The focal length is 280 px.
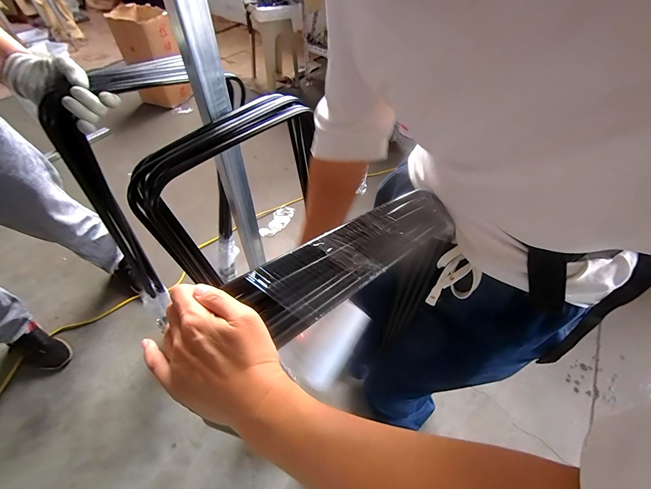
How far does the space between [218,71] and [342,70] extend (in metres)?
0.265

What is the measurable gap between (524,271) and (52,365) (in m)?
1.388

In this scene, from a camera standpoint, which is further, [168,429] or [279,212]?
[279,212]

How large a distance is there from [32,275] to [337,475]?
1.618m

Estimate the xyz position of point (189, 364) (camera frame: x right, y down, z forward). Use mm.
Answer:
(-97, 85, 202)

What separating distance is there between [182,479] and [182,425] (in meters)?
0.140

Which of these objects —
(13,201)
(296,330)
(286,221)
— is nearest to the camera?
(296,330)

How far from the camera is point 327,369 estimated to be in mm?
343

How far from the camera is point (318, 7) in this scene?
214.6 centimetres

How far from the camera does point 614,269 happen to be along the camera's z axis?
0.286 meters

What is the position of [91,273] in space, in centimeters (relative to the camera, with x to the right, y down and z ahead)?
(-103.3, 12.9, 125.1)

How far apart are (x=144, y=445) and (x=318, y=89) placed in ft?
8.870

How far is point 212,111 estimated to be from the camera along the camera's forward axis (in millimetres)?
479

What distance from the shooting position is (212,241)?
1343mm

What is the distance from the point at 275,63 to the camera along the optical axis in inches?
90.19

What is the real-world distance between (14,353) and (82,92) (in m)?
1.065

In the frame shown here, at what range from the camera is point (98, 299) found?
45.63 inches

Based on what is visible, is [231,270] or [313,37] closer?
[231,270]

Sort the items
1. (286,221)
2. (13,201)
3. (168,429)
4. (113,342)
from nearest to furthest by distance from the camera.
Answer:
(13,201) → (168,429) → (113,342) → (286,221)

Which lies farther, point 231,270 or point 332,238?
point 231,270

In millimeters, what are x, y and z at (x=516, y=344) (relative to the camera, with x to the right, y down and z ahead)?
(241, 126, 357)

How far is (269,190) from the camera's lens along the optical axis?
1.736 meters

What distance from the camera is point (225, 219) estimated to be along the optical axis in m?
0.947
